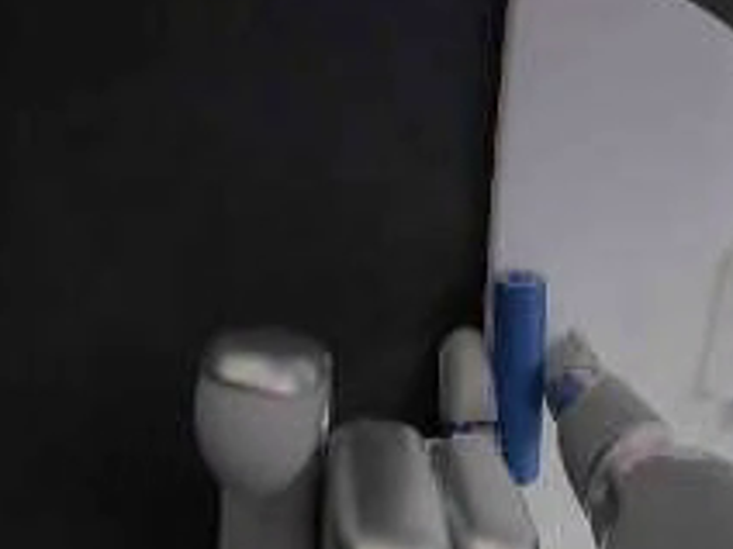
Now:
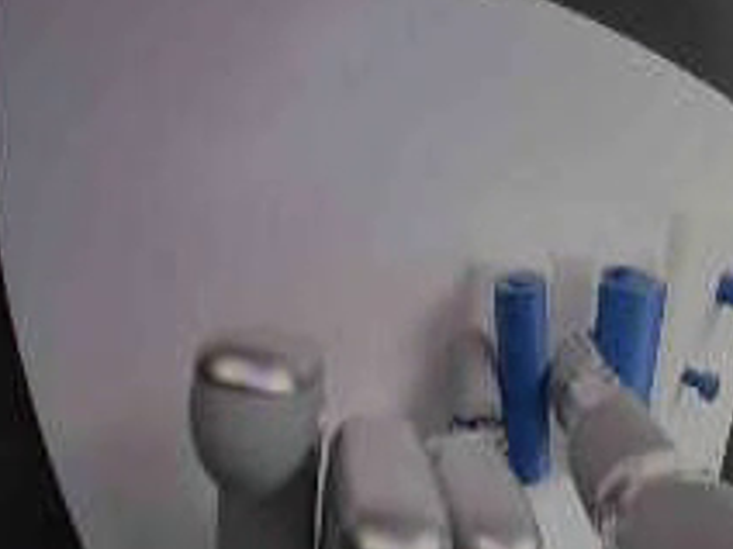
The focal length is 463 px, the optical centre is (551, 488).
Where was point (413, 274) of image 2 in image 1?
[700, 232]
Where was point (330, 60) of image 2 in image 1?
[681, 75]
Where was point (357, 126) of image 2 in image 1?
[689, 123]
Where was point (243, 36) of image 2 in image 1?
[643, 41]
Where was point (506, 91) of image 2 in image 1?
out of view
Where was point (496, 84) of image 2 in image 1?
out of view
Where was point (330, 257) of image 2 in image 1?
[663, 203]
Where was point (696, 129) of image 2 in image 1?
out of view
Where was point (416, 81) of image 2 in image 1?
[720, 104]
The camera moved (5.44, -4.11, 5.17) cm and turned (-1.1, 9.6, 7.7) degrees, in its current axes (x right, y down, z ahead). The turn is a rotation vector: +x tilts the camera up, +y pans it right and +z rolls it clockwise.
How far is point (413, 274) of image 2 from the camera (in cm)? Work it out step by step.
Same point in image 1: (700, 232)
Lens distortion: too large to triangulate
Depth by eye ≈ 11.4 cm
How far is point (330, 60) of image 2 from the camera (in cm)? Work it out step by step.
Same point in image 1: (681, 75)
Lens distortion: too large to triangulate
Depth by eye ≈ 7.7 cm
